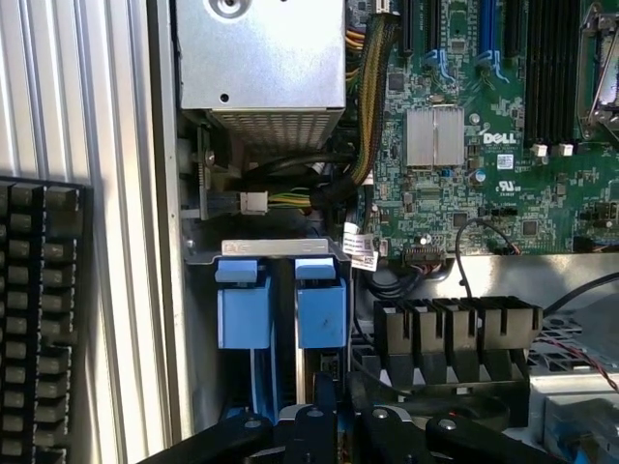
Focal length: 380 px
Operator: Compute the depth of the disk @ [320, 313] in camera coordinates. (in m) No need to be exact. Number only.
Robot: 0.16
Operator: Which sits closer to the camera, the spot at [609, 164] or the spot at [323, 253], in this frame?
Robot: spot at [323, 253]
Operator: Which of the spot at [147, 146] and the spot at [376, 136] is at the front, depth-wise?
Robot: spot at [376, 136]
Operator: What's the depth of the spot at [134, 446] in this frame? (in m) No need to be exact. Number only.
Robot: 0.33
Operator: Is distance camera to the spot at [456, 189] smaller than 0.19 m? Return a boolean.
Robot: false
